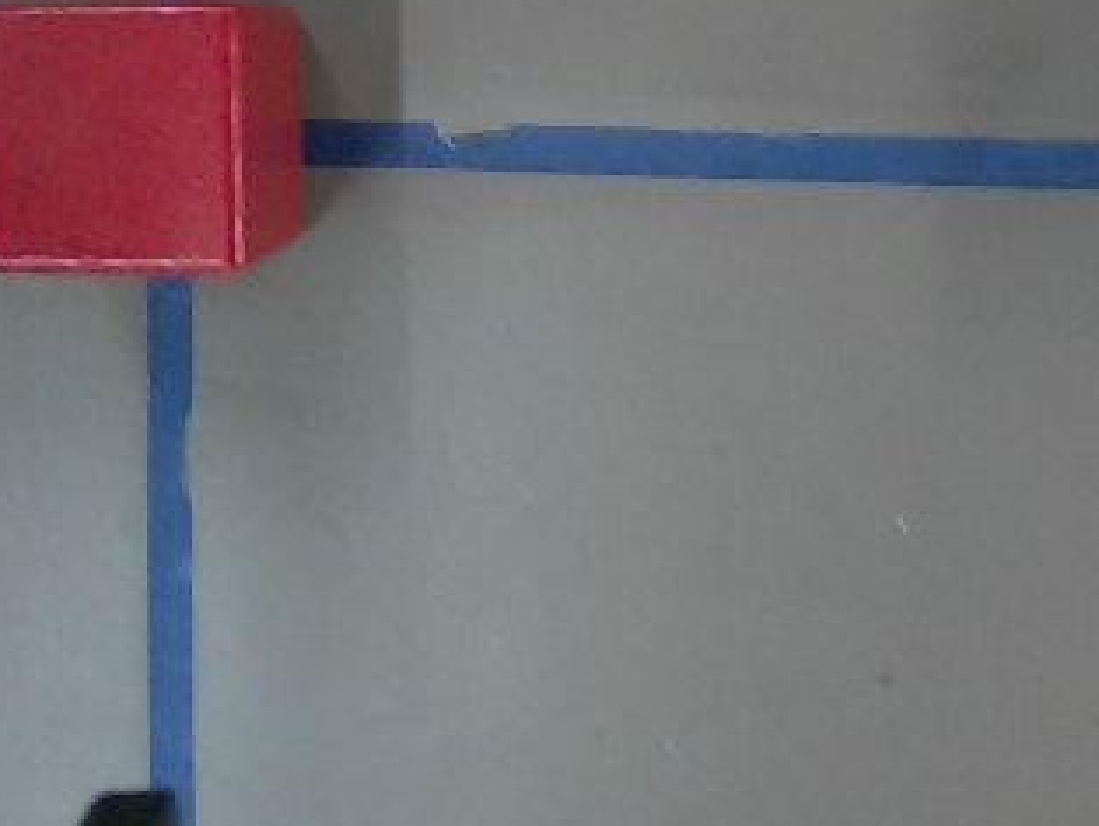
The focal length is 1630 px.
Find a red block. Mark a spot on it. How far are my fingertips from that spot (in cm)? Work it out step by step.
Where the fingertips would meet: pixel (665, 817), depth ~ 16.0 cm
Red block: pixel (138, 117), depth ~ 29.1 cm
Forward = object depth - fingertip depth = 29.1 - 16.0 = 13.1 cm
Right of the fingertips ~ -8.5 cm
Down from the fingertips ~ -7.8 cm
Straight-line distance = sqrt(forward**2 + right**2 + down**2) = sqrt(13.1**2 + (-8.5)**2 + (-7.8)**2) = 17.5 cm
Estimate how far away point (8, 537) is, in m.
0.354
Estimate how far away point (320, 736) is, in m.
0.354
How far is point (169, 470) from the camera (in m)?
0.350
